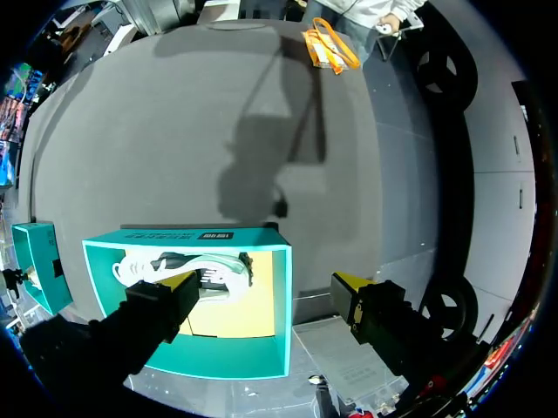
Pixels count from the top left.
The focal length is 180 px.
less depth (point (296, 325) vs point (159, 243)): point (159, 243)
Distance (point (307, 101), point (342, 172)): 0.19 m
point (356, 202) vs point (189, 268) closest: point (189, 268)
point (342, 172) z distance from camera: 0.39 m
